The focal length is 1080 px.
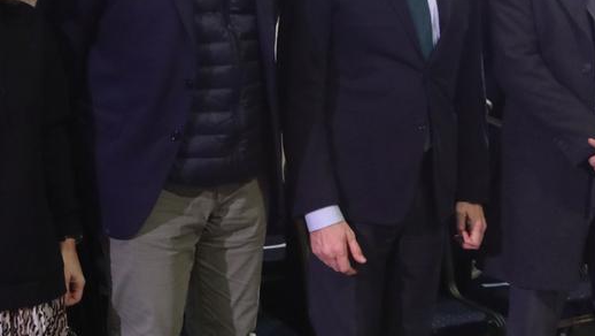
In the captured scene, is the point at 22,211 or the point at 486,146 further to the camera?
the point at 486,146

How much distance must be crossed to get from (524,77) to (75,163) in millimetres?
1031

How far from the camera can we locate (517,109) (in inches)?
101

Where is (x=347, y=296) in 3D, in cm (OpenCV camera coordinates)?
(11, 28, 238)

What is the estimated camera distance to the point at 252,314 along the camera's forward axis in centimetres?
244

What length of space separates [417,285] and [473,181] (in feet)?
0.91

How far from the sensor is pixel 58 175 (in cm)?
214

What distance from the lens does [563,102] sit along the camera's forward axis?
2444mm

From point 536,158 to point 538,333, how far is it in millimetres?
427

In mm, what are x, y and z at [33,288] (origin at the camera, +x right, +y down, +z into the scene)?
(-499, 227, 2058)

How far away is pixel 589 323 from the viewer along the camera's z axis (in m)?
3.30

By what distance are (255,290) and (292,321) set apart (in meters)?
0.56

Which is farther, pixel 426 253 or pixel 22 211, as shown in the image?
pixel 426 253

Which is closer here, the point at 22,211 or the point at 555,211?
the point at 22,211

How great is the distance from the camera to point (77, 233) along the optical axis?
7.14 feet

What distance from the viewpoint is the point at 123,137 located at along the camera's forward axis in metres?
2.21

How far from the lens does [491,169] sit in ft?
8.84

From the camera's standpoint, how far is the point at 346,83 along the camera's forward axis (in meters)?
2.34

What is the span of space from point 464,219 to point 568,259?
26 centimetres

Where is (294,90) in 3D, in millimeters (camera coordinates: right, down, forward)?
(-6, -168, 2331)

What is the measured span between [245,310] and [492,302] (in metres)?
1.00
